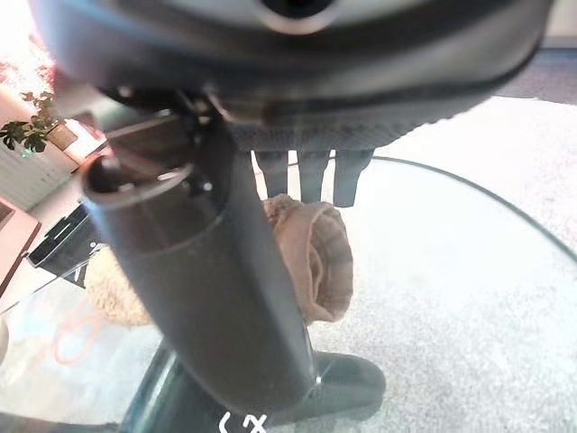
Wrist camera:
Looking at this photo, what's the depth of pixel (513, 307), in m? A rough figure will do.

About 0.38 metres.

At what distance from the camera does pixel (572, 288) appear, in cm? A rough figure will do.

That's 36 centimetres.

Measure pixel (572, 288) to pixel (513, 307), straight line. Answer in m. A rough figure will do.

Straight line: 0.08 metres.

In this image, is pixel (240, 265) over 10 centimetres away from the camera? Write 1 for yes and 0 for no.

0

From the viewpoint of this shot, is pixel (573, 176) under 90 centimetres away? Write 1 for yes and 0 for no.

1

